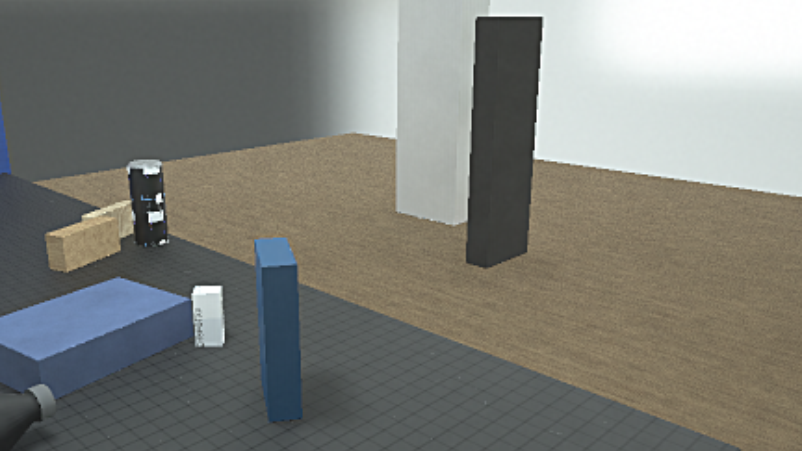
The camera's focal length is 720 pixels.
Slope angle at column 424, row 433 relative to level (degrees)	0°
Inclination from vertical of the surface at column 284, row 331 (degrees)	0°
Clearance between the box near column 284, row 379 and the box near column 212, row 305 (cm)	9.6 cm
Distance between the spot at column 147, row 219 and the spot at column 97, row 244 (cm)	8.6 cm
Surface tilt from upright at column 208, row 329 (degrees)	0°
